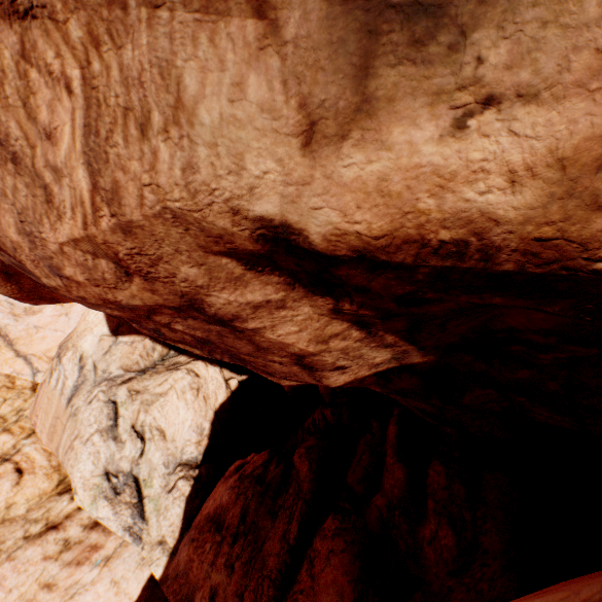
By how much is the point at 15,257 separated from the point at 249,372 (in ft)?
49.0

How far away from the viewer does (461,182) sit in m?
1.91

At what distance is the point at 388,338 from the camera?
439 cm

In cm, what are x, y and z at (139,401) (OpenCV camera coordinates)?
(-619, 384, 1256)

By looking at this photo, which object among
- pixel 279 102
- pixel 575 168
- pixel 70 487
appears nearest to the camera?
pixel 575 168

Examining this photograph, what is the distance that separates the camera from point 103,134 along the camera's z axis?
2.65 metres

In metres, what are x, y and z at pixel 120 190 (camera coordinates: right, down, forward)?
(-1.50, -0.92, 2.70)

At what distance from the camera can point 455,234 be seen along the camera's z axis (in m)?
2.08

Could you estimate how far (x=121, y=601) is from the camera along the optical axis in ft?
33.0

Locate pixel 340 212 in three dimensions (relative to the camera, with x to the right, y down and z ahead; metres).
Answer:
(0.27, -0.62, 2.28)

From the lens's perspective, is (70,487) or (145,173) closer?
(145,173)

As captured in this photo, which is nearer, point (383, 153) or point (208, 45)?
point (383, 153)

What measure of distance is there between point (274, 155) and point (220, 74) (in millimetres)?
643

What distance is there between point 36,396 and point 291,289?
15.5 metres

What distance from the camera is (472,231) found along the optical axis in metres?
2.02

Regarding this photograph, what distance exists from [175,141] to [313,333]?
2599 mm

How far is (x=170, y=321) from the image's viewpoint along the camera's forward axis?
4.62 meters

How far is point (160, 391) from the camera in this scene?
13.1 meters

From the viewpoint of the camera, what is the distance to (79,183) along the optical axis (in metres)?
2.86

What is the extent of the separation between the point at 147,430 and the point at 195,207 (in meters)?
12.6

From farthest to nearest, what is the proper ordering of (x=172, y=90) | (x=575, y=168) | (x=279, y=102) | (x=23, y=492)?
(x=23, y=492)
(x=172, y=90)
(x=279, y=102)
(x=575, y=168)

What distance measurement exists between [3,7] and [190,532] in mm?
11372
